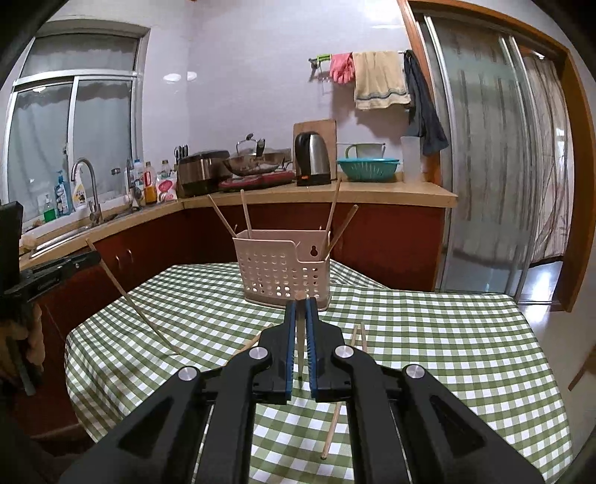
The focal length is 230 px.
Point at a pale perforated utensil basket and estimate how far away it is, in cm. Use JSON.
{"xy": [278, 263], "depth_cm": 41.5}
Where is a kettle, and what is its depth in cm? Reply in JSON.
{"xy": [313, 170], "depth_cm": 86.8}
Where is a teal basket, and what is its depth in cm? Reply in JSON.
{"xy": [357, 168], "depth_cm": 92.0}
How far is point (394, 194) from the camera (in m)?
0.619
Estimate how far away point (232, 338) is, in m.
0.369
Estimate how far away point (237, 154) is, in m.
0.955
